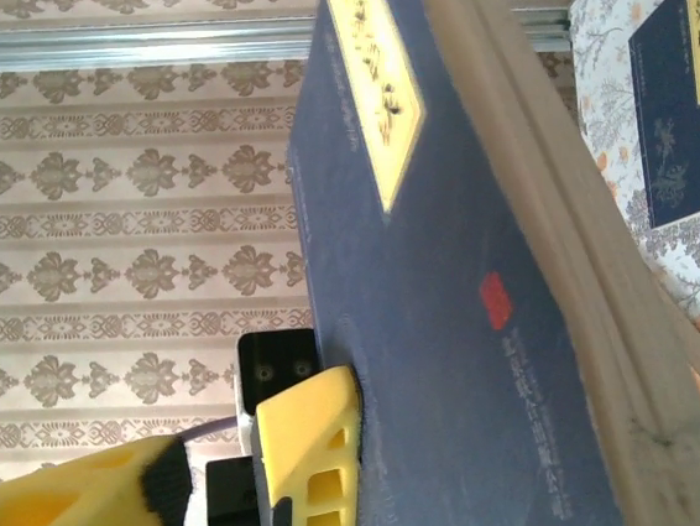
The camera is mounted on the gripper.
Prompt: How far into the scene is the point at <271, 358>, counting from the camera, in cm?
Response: It's roughly 23.1cm from the lens.

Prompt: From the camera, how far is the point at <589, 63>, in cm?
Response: 54.9cm or so.

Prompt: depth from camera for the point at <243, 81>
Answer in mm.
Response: The depth is 688mm.

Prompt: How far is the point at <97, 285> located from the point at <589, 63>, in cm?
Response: I'd say 68.6cm.

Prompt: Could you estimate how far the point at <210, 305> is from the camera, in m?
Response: It's 0.657m away.

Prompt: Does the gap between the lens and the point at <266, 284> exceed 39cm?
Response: yes

